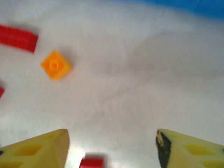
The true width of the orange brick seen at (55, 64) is 4 cm.
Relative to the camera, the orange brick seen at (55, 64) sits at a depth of 20 cm.
